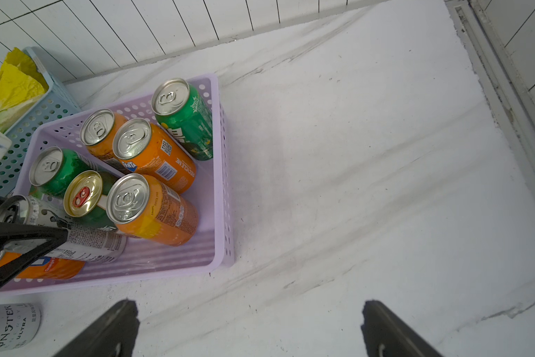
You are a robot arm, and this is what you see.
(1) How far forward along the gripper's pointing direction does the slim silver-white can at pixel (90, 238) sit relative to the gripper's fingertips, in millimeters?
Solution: 183 millimeters in the pointing direction.
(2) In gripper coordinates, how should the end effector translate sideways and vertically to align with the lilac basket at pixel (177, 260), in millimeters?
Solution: It's 107 millimeters left and 162 millimeters down in the gripper's frame.
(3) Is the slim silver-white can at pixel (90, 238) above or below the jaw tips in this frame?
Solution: The slim silver-white can at pixel (90, 238) appears above the jaw tips in the frame.
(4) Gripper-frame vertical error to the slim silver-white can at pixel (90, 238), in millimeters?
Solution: Shift 118 millimeters down.
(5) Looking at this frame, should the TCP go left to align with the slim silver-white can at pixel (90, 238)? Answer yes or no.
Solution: Yes.
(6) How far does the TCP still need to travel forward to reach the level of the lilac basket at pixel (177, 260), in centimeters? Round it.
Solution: Around 19 centimeters forward.
